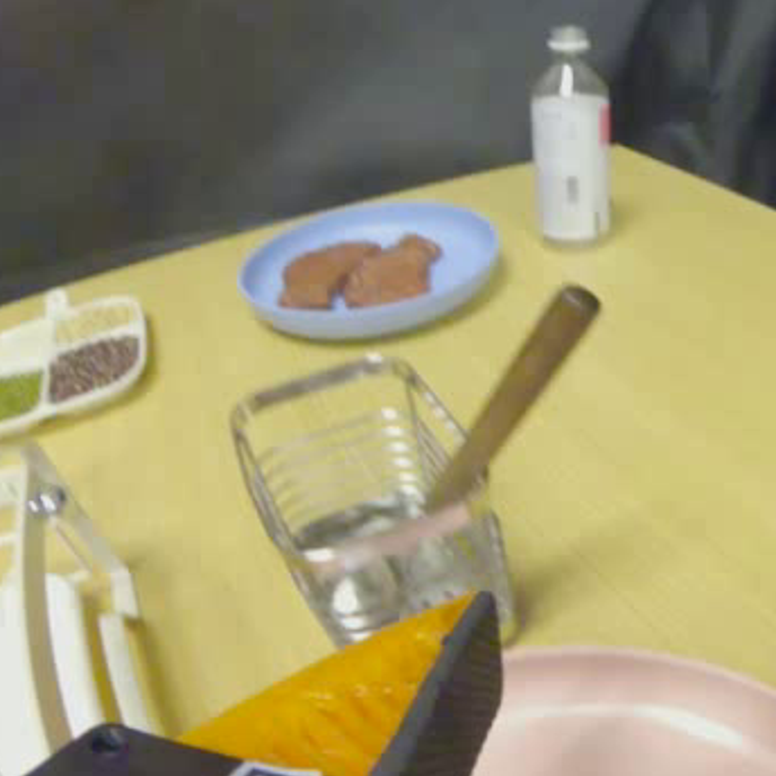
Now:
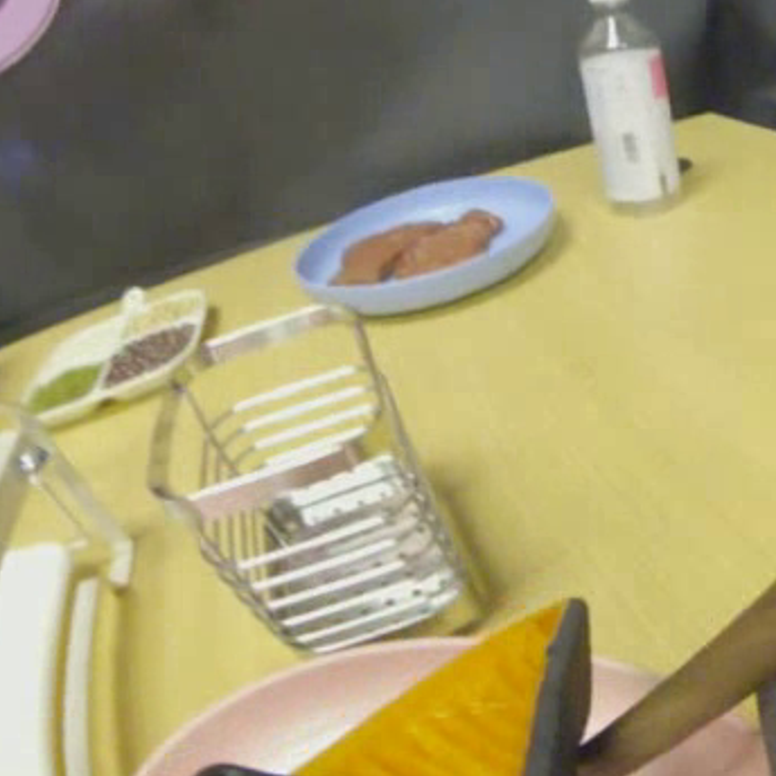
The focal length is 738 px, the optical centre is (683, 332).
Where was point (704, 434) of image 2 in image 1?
[674, 468]
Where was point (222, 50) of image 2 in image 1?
[155, 41]
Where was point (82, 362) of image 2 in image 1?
[12, 368]
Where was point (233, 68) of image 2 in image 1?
[163, 61]
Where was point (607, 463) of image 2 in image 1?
[596, 493]
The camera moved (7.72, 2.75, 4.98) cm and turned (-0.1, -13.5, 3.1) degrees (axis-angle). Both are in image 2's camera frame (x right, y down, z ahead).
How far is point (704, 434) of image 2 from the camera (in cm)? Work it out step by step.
In image 1: (674, 468)
Lens distortion: too large to triangulate
Depth by eye ~ 31.2 cm
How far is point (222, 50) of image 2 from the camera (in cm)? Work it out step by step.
In image 1: (155, 41)
Lens distortion: too large to triangulate
Depth by eye ~ 62.9 cm
